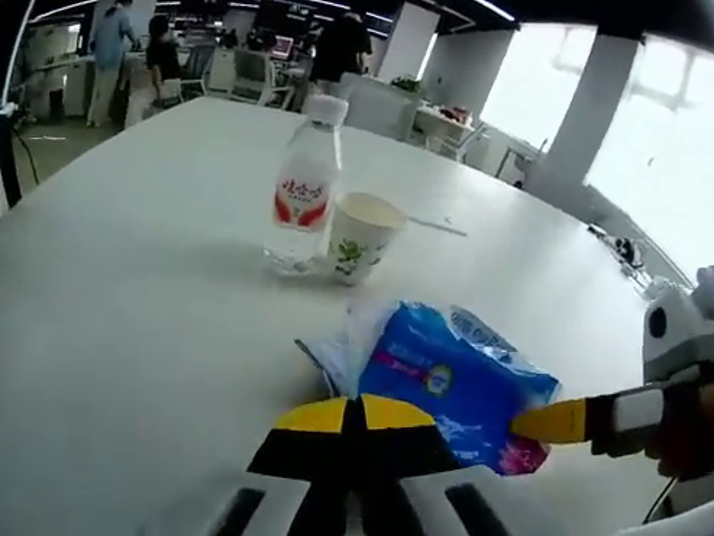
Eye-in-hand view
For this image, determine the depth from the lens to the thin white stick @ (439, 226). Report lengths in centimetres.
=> 52.7 cm
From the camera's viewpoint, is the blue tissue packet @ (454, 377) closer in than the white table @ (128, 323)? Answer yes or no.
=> Yes
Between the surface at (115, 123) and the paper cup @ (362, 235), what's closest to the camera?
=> The paper cup @ (362, 235)
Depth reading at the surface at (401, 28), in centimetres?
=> 429.3 cm
